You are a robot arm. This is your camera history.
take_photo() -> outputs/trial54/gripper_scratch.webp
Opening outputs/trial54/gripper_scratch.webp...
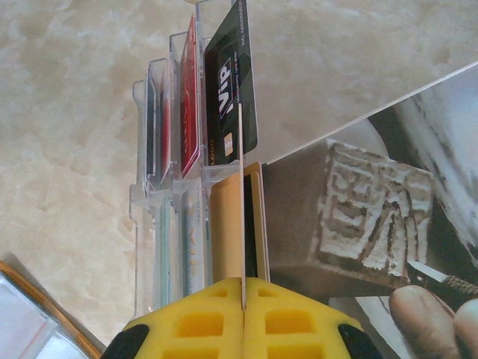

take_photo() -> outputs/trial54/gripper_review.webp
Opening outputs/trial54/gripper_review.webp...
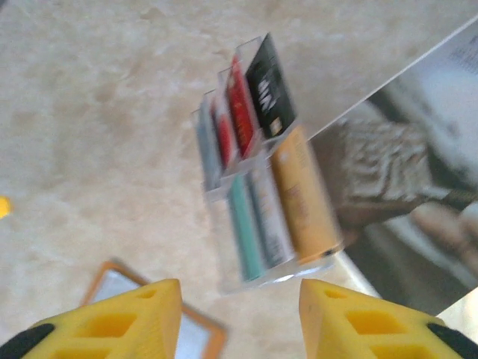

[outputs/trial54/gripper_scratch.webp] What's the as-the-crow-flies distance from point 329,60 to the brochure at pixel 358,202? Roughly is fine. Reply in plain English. Straight line: 134 mm.
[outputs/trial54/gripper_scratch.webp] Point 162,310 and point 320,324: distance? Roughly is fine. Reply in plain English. Roughly 37 mm.
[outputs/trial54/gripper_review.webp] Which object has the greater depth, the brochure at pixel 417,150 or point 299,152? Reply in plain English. The farther one is the brochure at pixel 417,150.
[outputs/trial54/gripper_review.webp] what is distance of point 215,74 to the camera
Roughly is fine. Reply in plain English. 380 mm or so.
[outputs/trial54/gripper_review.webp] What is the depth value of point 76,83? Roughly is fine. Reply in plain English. The depth is 447 mm.
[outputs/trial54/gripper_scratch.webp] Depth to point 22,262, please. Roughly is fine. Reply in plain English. I'd estimate 255 mm.
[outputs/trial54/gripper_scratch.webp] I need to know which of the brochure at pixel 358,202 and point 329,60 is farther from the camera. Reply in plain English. The farther one is point 329,60.
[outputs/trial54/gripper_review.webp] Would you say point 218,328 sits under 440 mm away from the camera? Yes.
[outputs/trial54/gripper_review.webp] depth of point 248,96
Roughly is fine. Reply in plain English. Maybe 247 mm.
